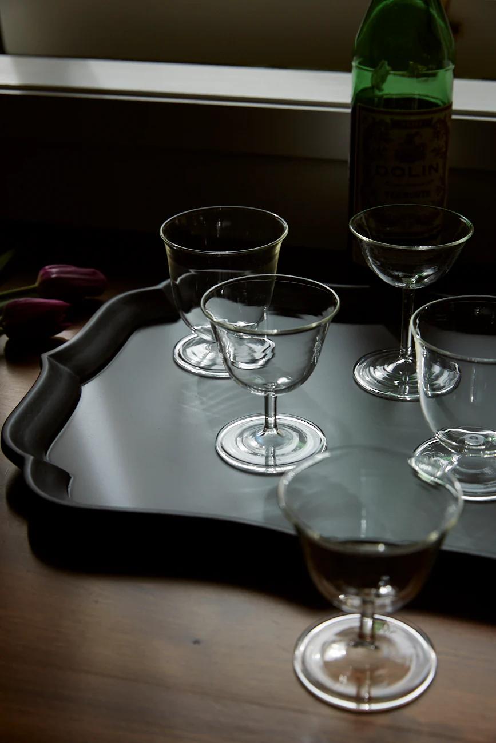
- please estimate depth for the glass rim at (332,542)
A: 61.3 cm B: 36.2 cm
- A: 61.3 cm
- please estimate depth for the coupe glass at (367,569)
A: 115.7 cm B: 33.1 cm C: 17.7 cm D: 61.9 cm
- D: 61.9 cm
- please estimate depth for the spot at pixel (277,5)
A: 53.4 cm B: 24.9 cm C: 114.4 cm D: 245.2 cm
- C: 114.4 cm
- please estimate depth for the glass foot at (364,663)
A: 65.7 cm B: 31.4 cm C: 15.0 cm
- A: 65.7 cm
- please estimate depth for the bottle label
A: 90.7 cm B: 45.2 cm C: 181.9 cm
- A: 90.7 cm
- please estimate depth for the glass stem at (406,324)
A: 17.3 cm B: 30.2 cm C: 92.1 cm D: 52.7 cm
- C: 92.1 cm
